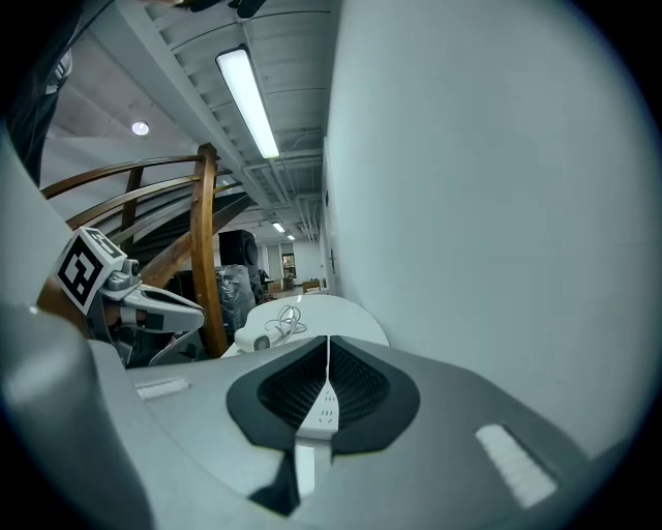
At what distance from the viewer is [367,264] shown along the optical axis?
0.61 metres

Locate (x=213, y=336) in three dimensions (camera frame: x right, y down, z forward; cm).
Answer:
(-104.5, 66.7, 114.2)

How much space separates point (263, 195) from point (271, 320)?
2.53 m

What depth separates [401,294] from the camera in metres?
0.36

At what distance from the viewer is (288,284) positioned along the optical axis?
13.013 feet

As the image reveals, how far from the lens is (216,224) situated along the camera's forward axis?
5.094 ft

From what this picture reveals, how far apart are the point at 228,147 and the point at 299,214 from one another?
2075 millimetres

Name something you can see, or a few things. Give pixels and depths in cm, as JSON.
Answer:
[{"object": "dryer", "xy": [252, 337], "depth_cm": 37.4}, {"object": "strip", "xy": [324, 408], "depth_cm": 19.1}]

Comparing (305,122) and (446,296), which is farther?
(305,122)

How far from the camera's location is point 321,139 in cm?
162.4

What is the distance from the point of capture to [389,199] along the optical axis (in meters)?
0.37

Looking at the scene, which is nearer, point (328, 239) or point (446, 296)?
point (446, 296)

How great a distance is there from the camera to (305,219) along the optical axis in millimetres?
3415

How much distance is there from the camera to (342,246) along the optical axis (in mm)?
1115

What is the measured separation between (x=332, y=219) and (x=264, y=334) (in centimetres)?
131.4

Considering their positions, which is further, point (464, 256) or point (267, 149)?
point (267, 149)

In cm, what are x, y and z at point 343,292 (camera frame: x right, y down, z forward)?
(11.5, 24.6, 128.2)

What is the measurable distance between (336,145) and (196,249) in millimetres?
1390
